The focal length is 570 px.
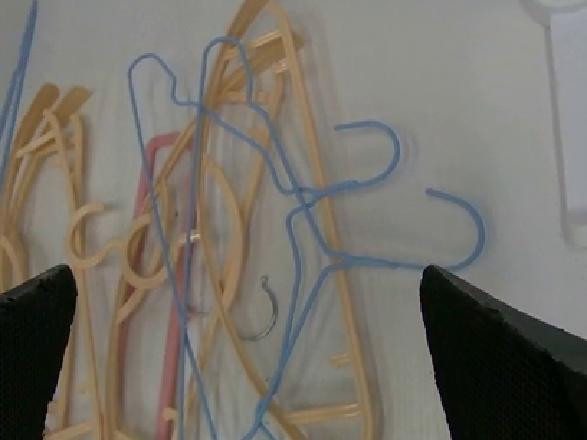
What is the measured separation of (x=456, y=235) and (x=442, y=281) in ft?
0.895

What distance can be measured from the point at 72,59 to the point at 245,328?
0.406 m

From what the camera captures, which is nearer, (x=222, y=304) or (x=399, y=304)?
(x=399, y=304)

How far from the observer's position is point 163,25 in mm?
589

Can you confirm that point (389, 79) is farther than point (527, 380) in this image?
Yes

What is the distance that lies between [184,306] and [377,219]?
178 mm

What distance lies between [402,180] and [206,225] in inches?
6.80

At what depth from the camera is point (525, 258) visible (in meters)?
0.374

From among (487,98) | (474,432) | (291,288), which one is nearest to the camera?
(474,432)

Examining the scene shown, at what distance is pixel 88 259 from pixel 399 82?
323 millimetres

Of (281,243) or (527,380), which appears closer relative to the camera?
(527,380)

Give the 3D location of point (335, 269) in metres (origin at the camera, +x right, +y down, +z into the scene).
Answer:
(0.030, 0.036, 0.414)

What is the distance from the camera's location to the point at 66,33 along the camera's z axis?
66.5 cm

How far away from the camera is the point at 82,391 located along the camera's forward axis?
1.663 feet

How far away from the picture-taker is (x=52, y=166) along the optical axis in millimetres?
610

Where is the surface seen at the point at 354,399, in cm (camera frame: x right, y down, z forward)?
(4.2, 12.4, 39.9)

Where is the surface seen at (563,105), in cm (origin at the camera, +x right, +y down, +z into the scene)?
(17.3, -7.4, 36.8)

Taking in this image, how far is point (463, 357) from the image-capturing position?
121 millimetres

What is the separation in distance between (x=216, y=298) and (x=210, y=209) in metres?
0.090

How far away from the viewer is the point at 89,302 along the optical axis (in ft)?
1.744

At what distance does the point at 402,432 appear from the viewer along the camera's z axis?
0.380 metres

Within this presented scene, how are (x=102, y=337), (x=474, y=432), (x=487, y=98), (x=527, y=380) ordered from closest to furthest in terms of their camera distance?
(x=527, y=380)
(x=474, y=432)
(x=487, y=98)
(x=102, y=337)

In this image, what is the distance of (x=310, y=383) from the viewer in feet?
1.367
